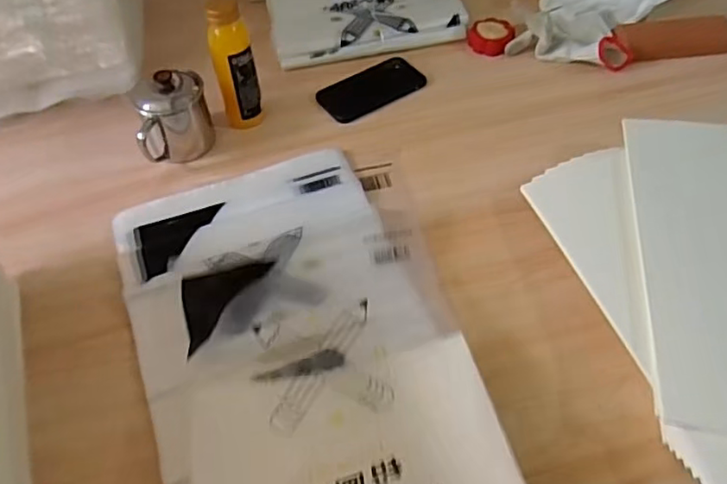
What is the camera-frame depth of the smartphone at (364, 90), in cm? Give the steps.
Opposite edges: (325, 111), (416, 68)
True span across the view ≈ 14.3 cm
Apparent span = √((416 - 325)² + (111 - 68)²) = 101 px
Focal length ≈ 610 px
Distance = focal length · true span / apparent span = 610 · 14.3 / 101 = 86.4 cm
